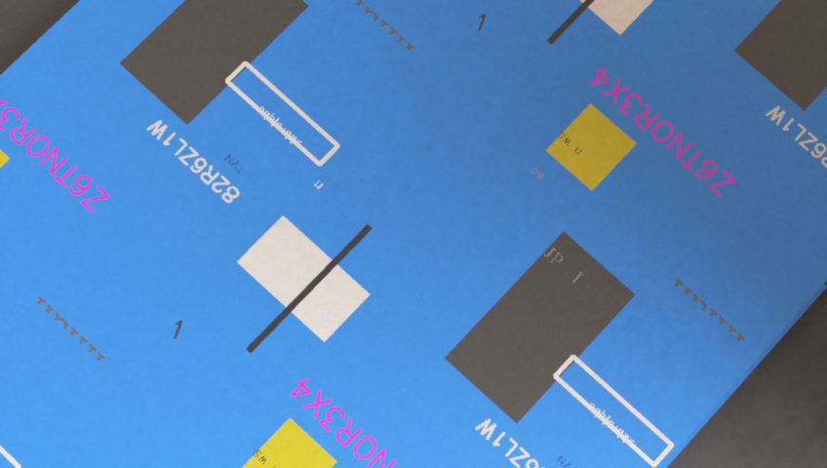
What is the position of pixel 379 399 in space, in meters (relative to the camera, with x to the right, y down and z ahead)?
(-0.007, 0.033, 0.409)

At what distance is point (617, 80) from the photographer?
0.43 meters

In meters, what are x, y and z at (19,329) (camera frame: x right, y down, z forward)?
(-0.079, 0.019, 0.408)

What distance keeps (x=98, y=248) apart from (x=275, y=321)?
0.04 meters

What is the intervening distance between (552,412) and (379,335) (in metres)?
0.04

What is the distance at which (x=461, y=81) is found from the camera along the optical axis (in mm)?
428

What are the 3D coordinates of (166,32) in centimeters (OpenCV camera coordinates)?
(-5.2, -4.2, 42.7)

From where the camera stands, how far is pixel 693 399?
1.352 ft

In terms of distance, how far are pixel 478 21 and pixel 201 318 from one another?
0.284 feet

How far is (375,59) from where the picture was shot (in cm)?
42.8

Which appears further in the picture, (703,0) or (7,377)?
(703,0)

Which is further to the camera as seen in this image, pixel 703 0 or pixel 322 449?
pixel 703 0

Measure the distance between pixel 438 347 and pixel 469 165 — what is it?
0.04 m

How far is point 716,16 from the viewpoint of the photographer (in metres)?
0.43

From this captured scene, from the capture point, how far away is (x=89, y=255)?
413mm

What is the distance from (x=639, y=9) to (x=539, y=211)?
1.99 inches

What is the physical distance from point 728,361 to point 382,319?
0.07 meters

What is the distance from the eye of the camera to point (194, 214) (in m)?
0.42

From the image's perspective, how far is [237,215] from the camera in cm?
41.7

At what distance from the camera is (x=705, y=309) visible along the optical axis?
417mm
